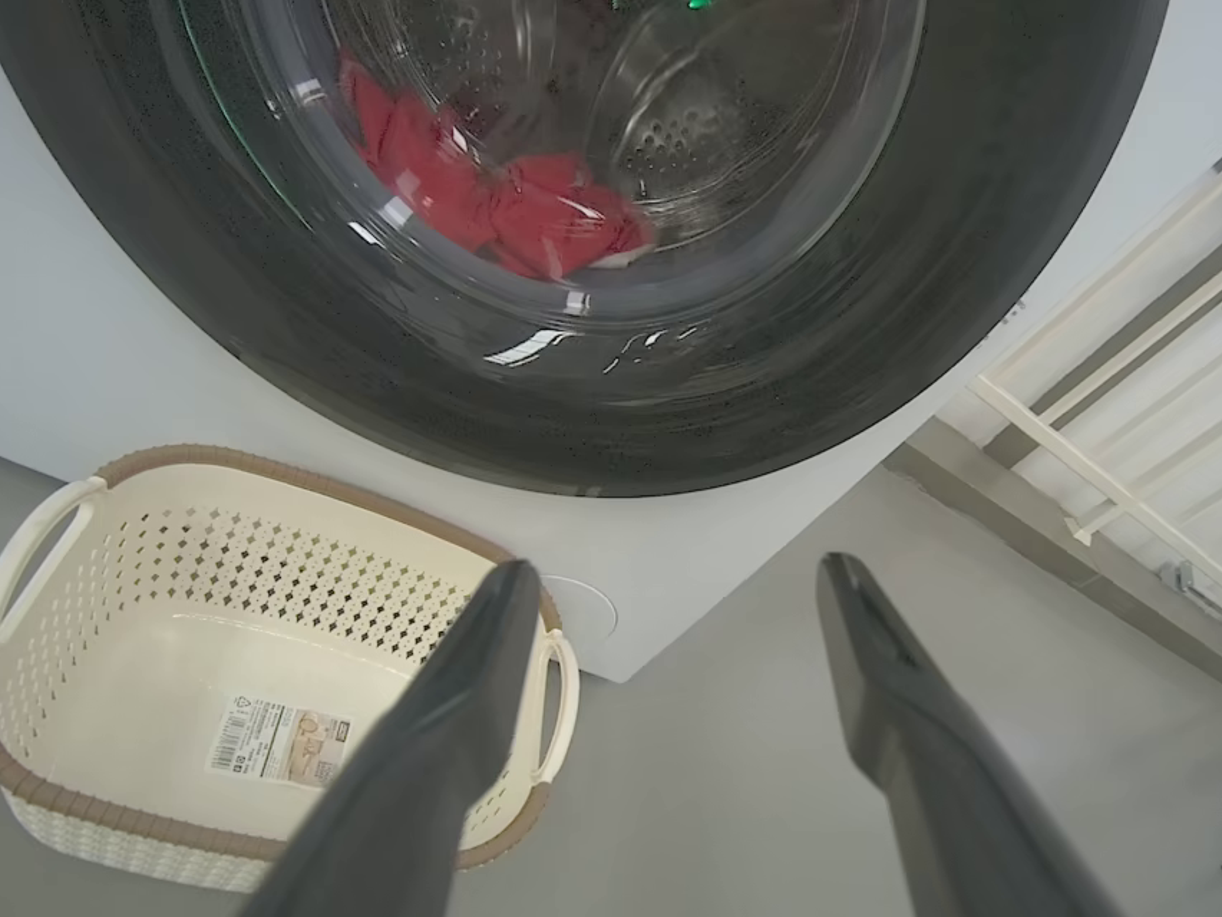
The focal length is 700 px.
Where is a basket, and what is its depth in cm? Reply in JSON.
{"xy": [231, 612], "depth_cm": 50.6}
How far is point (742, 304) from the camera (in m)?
0.387
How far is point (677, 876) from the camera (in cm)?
60.6
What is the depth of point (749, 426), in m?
0.405
